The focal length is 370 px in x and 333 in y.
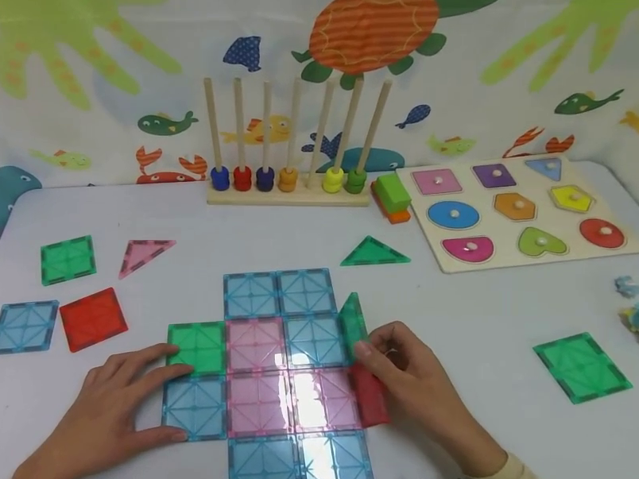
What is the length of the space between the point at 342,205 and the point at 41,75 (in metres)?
0.458

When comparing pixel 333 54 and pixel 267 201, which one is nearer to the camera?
pixel 333 54

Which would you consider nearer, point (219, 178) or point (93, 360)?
point (93, 360)

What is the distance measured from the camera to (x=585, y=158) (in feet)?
2.367

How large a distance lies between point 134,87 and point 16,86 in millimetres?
146

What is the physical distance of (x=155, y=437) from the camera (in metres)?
0.363

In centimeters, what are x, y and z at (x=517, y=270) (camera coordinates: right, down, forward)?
(27.3, 4.8, 57.8)

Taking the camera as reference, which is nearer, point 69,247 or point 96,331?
point 96,331

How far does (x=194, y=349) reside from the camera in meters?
0.450

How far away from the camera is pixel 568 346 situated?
52.0cm

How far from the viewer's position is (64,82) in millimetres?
418

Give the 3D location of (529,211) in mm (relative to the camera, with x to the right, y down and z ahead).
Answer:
(316, -47, 639)

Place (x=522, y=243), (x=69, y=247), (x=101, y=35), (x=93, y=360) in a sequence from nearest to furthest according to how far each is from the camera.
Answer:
(x=101, y=35) < (x=93, y=360) < (x=69, y=247) < (x=522, y=243)

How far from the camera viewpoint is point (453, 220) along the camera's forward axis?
24.17 inches

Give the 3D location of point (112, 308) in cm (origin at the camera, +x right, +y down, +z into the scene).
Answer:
(-28.0, 10.5, 46.4)

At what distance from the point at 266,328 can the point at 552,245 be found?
0.433 metres

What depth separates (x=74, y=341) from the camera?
0.430 meters

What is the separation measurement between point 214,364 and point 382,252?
0.293 meters

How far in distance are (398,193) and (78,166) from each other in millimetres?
505

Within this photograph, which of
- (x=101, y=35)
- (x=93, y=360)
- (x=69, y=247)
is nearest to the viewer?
(x=101, y=35)

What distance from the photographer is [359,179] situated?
603 millimetres

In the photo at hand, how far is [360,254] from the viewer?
1.851 feet

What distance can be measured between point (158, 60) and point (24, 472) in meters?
0.500
